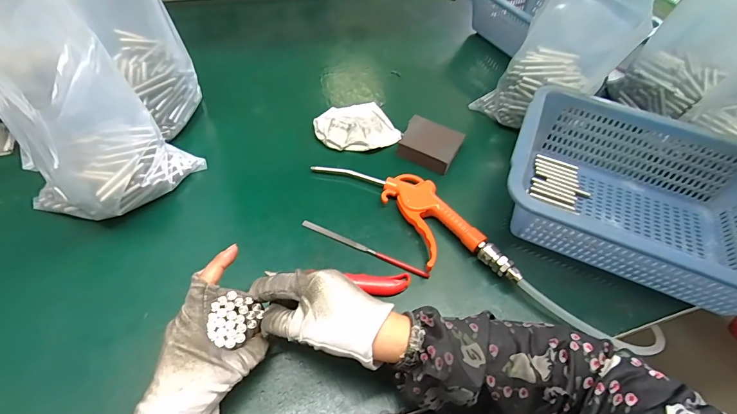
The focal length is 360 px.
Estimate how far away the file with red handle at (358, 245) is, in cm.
41.6
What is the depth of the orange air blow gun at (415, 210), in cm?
44.0
